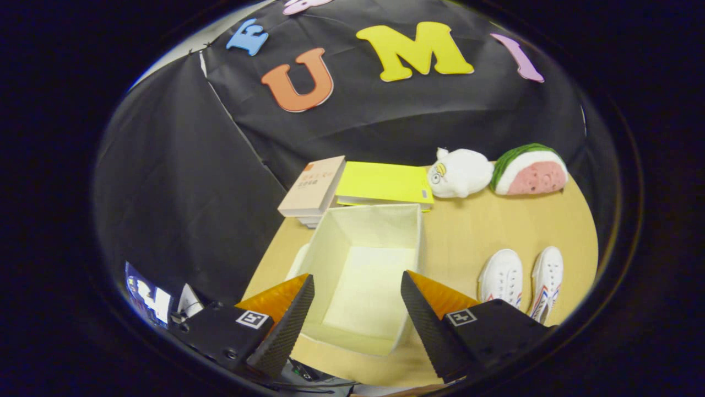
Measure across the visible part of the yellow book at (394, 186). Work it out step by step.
Real size ≈ 25.7 cm
Edges: (340, 182), (430, 189)
Size in the image = √((430 - 340)² + (189 - 182)²) = 90 px
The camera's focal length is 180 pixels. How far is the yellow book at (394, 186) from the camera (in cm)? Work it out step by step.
Depth = focal length · real size / size in the image = 180 · 25.7 / 90 = 51.4 cm
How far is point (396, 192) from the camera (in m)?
0.47
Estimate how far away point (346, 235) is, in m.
0.42
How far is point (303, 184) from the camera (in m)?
0.56
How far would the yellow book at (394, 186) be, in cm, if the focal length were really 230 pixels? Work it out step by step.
Depth = focal length · real size / size in the image = 230 · 25.7 / 90 = 65.7 cm
